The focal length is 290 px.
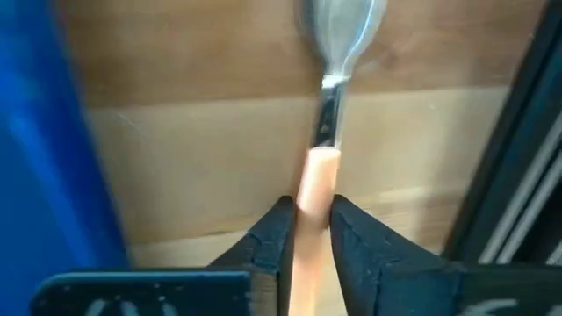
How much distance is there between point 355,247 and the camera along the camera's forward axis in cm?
7.6

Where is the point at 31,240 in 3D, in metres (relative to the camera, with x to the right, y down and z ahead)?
(-0.075, 0.024, 0.083)

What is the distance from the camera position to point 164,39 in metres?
0.071

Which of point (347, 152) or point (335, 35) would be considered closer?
point (335, 35)

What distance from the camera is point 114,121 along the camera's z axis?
3.04 inches

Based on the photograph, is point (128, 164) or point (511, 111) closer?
point (128, 164)

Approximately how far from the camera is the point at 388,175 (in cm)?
11.8

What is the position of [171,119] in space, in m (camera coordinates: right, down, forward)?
(-0.033, -0.011, 0.081)

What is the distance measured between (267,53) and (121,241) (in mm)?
77

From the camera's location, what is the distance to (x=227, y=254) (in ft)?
0.206

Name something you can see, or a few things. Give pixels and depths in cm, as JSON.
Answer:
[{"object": "orange-handled fork", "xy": [320, 132], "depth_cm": 9.5}]

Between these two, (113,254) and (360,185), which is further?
(360,185)

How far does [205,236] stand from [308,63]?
71 millimetres

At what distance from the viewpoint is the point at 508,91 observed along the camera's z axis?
0.372 feet

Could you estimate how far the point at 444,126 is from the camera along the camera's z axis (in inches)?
4.47

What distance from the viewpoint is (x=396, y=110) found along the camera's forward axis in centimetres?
10.2

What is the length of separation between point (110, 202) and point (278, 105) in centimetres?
6.0

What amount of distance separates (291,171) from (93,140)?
0.061 meters
